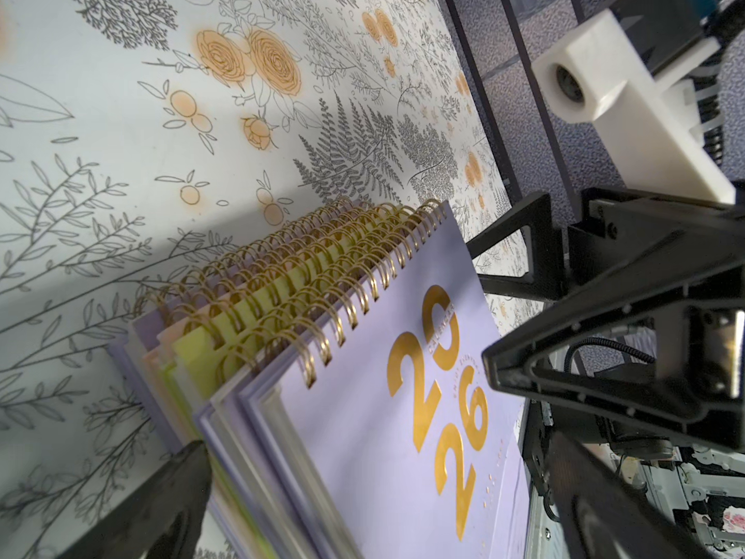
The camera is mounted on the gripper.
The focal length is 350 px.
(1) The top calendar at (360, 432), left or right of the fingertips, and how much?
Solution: Measured sideways from the fingers, the position of the top calendar at (360, 432) is 0.5 centimeters left.
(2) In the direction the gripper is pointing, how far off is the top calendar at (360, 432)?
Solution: To be level with the top calendar at (360, 432), the gripper must still advance 0.9 centimeters.
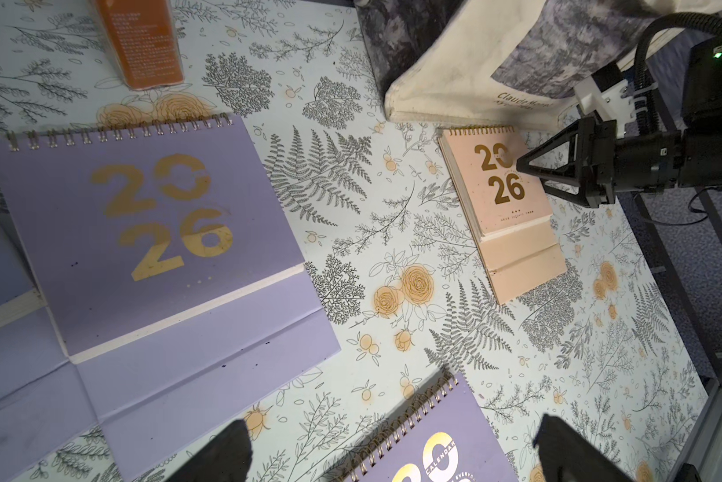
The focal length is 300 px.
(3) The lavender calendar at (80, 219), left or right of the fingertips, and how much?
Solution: Measured sideways from the fingers, the position of the lavender calendar at (80, 219) is 20.3 centimeters left.
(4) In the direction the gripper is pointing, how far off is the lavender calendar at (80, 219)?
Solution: To be level with the lavender calendar at (80, 219), the gripper must still advance 12.2 centimeters.
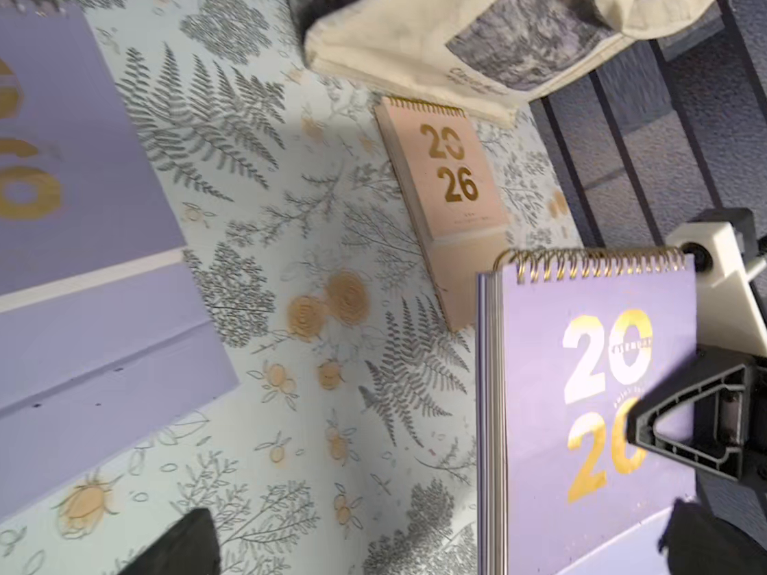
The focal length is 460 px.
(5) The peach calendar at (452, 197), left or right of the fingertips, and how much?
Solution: Measured sideways from the fingers, the position of the peach calendar at (452, 197) is 1.4 centimeters right.
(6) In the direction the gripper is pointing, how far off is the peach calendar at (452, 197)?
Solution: To be level with the peach calendar at (452, 197), the gripper must still advance 38.5 centimeters.
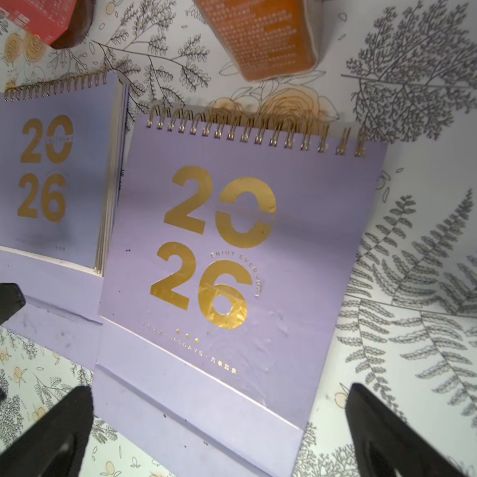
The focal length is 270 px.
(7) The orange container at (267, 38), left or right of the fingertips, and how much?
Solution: Measured sideways from the fingers, the position of the orange container at (267, 38) is 2.4 centimeters right.
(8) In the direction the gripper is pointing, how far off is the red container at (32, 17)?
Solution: To be level with the red container at (32, 17), the gripper must still advance 18.8 centimeters.
